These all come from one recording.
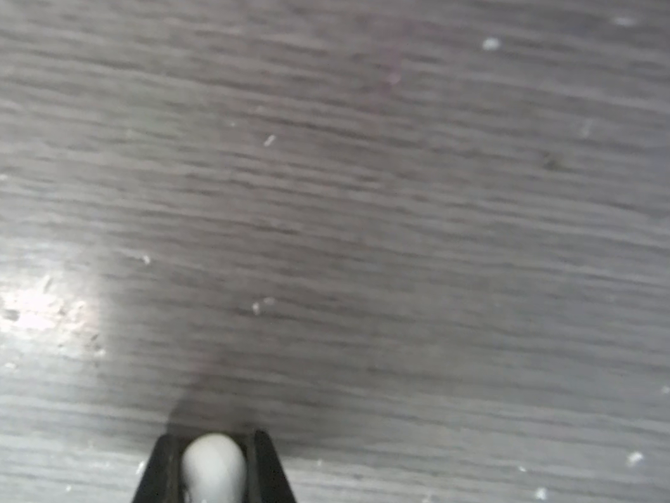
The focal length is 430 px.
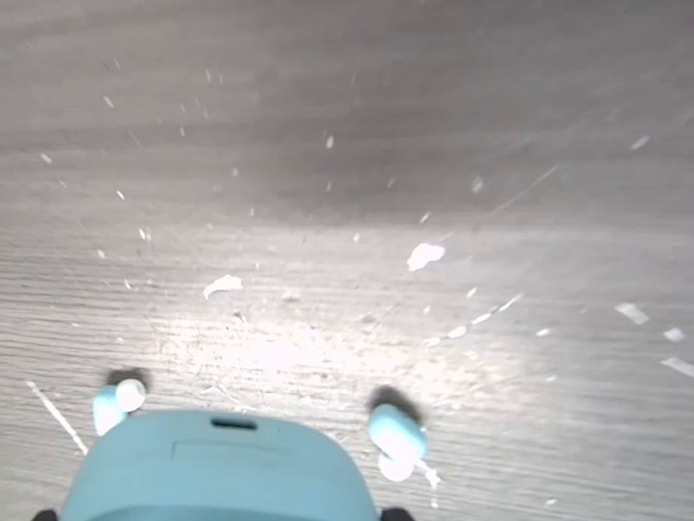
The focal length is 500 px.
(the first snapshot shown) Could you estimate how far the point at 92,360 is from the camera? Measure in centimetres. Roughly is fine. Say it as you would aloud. eight centimetres
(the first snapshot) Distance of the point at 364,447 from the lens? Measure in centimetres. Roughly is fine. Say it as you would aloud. eleven centimetres
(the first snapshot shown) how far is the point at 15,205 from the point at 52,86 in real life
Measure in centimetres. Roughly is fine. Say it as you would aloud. two centimetres
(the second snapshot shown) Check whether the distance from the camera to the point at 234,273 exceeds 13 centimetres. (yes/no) yes
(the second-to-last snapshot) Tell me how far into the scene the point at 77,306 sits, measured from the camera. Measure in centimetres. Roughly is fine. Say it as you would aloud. eight centimetres
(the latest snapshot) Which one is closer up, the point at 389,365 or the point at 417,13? the point at 417,13
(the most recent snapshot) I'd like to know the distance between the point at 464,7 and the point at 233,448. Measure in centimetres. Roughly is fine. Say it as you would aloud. fourteen centimetres
